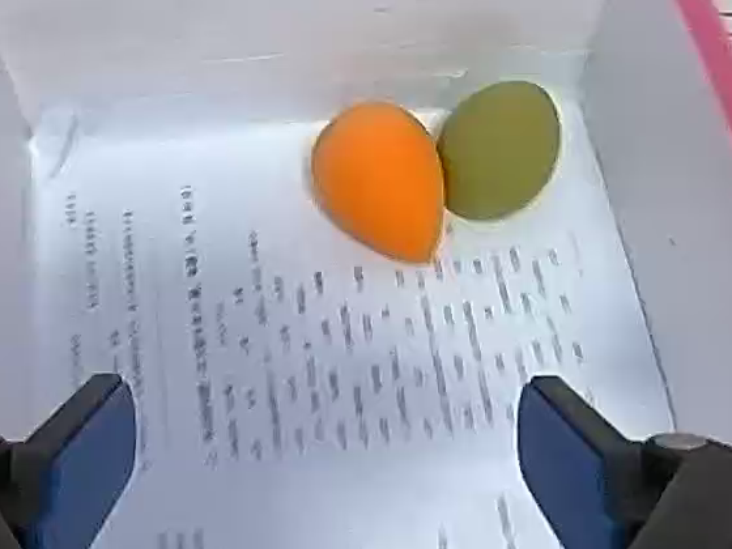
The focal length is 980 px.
Does the green ball at (496, 144) have a width below 0.08 metres?
A: Yes B: No
Answer:
A
For the orange ball at (373, 161) to end up at the green ball at (496, 144), does it shift right or left?
A: right B: left
Answer:
A
Would the orange ball at (373, 161) be too wide to fit between fingers spread 0.02 metres apart?
A: No B: Yes
Answer:
B
